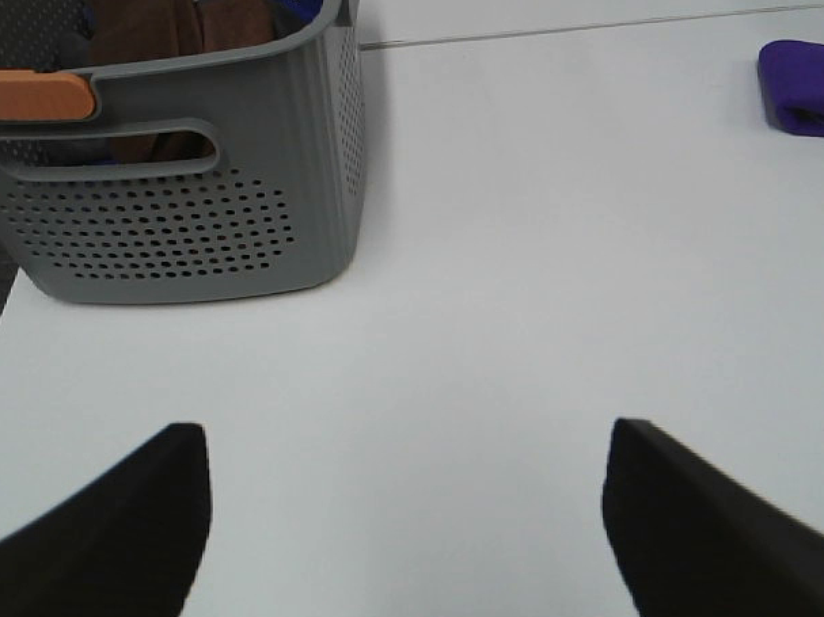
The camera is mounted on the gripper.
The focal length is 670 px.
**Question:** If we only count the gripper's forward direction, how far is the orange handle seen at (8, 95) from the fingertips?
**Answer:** ~0.243 metres

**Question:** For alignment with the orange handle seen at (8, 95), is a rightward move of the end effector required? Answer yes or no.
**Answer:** no

